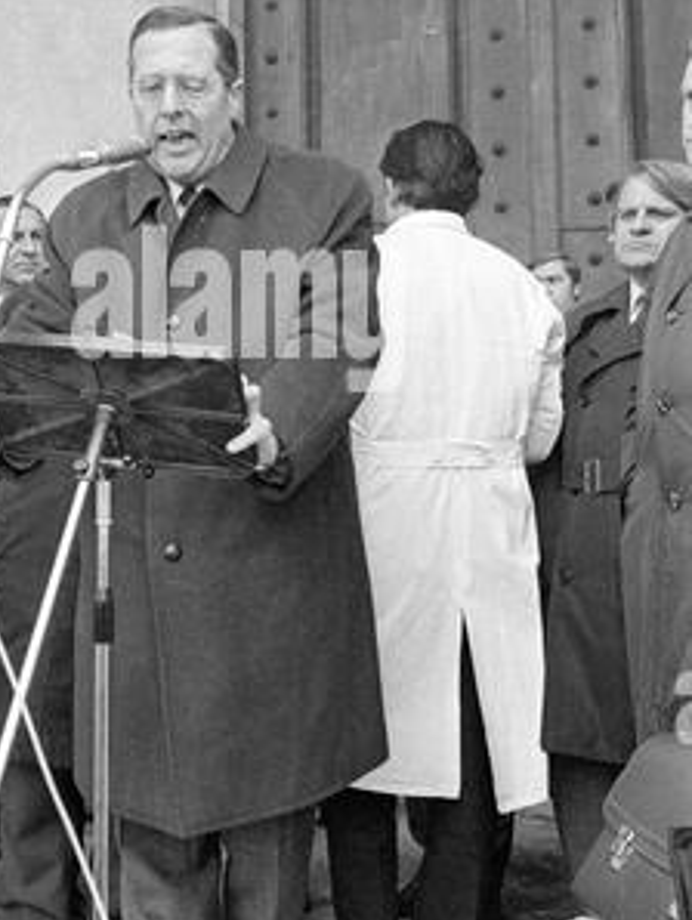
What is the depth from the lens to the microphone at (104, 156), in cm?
235.5
